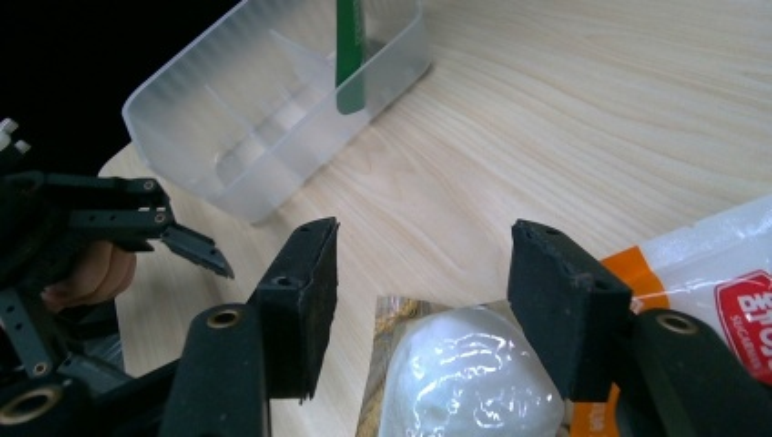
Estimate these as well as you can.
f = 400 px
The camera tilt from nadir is 41 degrees.
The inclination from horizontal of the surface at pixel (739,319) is 12 degrees.
